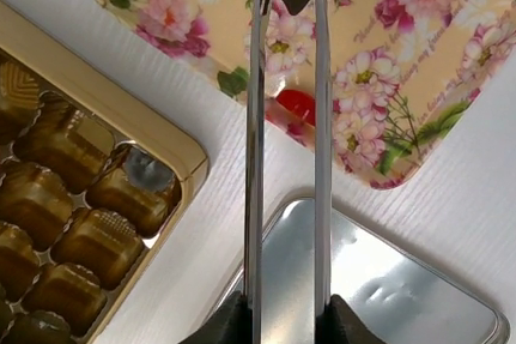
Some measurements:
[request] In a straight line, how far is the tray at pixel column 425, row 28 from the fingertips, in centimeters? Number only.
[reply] 18.8
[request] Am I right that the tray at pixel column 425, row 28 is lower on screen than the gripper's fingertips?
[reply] no
